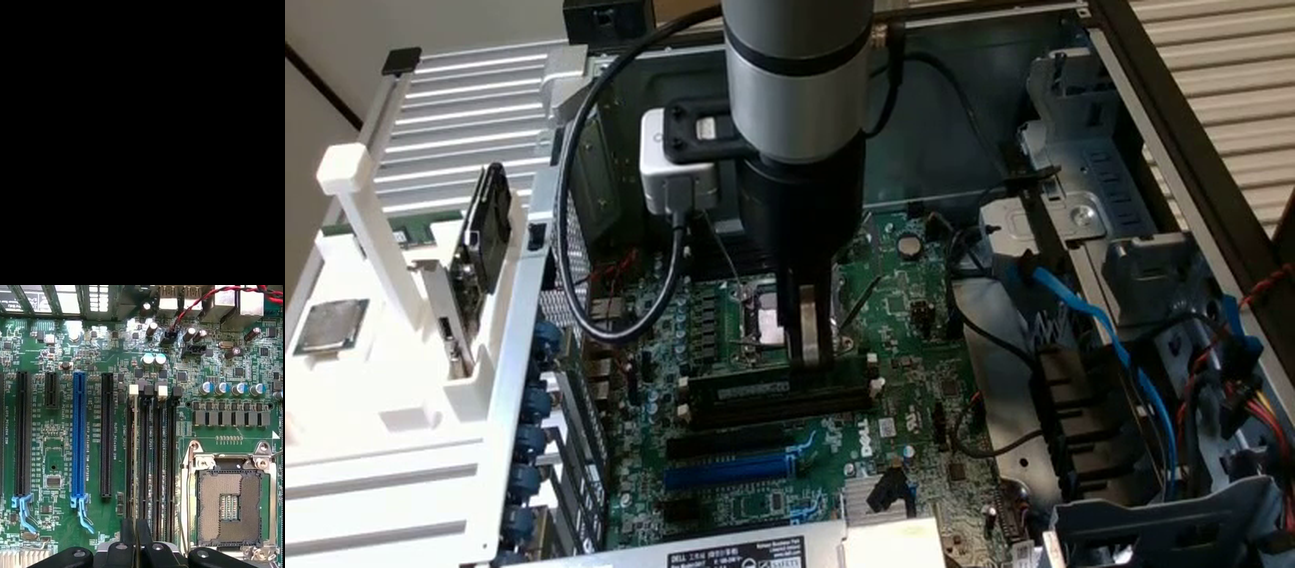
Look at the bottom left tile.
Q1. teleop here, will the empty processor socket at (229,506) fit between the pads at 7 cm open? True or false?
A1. True.

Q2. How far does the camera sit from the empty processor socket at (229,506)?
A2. The camera sees the empty processor socket at (229,506) at a depth of 19.9 cm.

